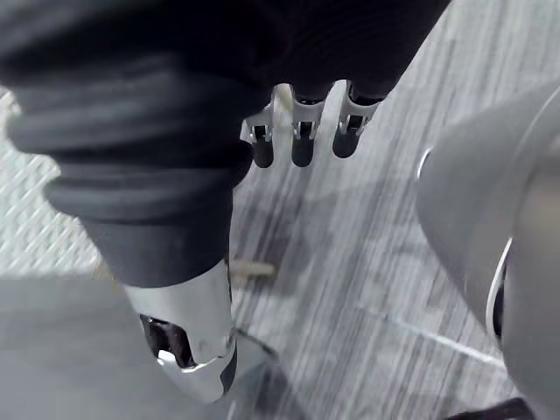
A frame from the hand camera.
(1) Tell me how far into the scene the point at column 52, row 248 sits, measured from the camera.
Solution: about 668 mm
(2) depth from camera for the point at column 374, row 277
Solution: about 512 mm
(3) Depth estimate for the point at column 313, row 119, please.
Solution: about 140 mm
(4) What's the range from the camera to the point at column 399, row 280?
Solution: about 496 mm
